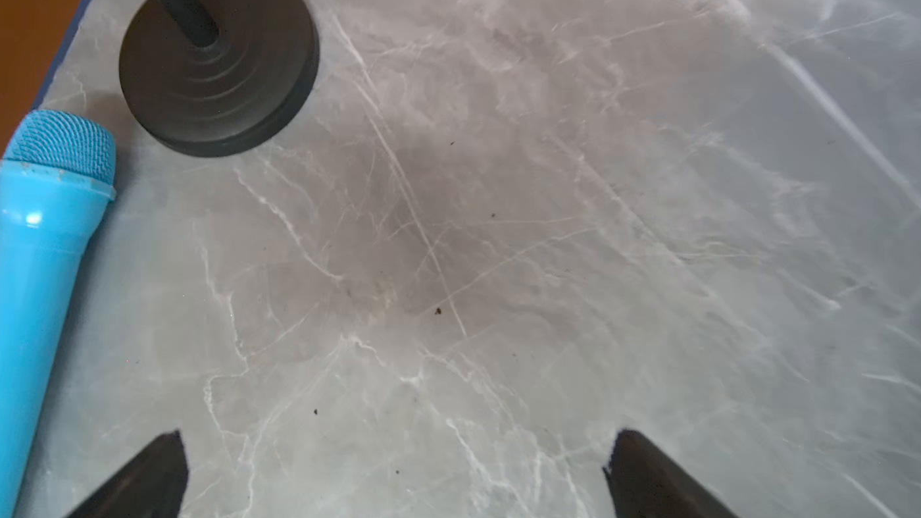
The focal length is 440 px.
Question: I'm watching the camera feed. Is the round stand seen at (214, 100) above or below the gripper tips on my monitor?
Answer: above

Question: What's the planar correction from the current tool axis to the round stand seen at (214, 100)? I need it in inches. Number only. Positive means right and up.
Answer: -4.0, 1.1

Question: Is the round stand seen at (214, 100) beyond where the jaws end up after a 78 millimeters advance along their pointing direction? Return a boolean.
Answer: true

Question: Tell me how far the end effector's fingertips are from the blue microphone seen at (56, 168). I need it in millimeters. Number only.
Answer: 205

